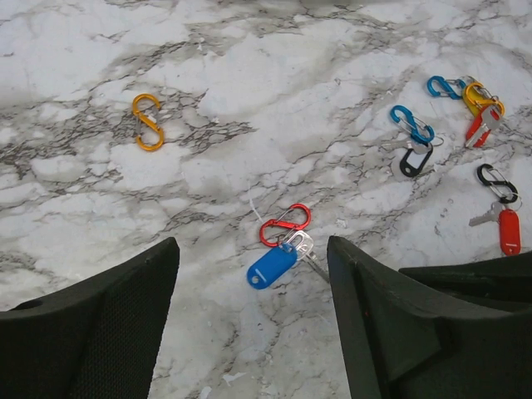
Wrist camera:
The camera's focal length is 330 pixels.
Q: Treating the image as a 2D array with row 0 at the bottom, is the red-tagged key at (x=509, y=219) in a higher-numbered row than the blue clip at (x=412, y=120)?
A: no
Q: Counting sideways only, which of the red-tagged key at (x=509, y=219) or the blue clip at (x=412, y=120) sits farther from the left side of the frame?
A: the red-tagged key
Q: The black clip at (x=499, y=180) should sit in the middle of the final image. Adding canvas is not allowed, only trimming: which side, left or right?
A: left
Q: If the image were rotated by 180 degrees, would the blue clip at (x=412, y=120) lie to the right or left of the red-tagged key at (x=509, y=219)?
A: right
